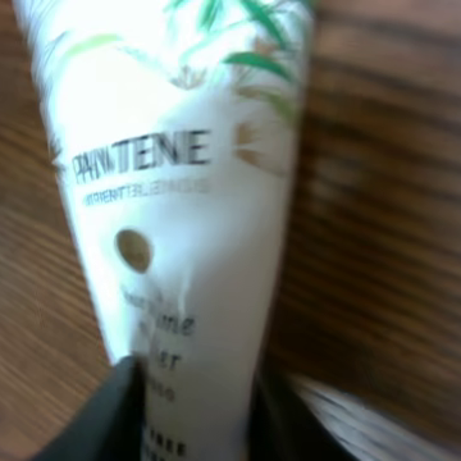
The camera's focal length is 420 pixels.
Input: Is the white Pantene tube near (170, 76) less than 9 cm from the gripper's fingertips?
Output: Yep
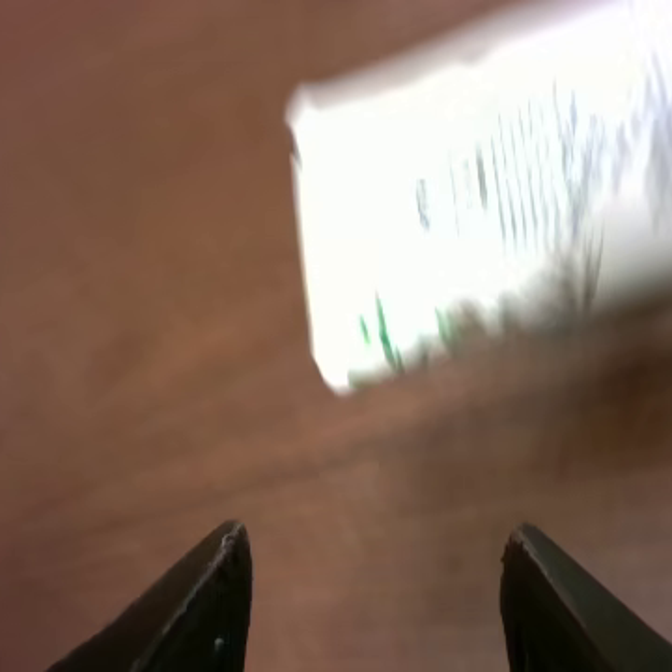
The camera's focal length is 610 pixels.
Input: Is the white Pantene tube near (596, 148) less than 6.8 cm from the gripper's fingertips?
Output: Nope
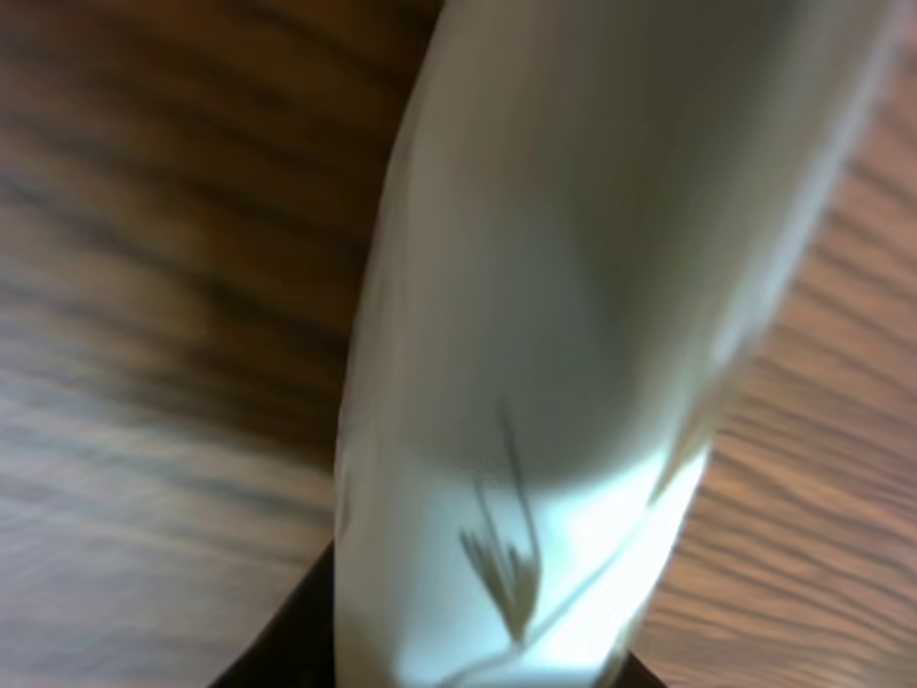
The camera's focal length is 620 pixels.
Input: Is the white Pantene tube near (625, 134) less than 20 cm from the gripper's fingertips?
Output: Yep
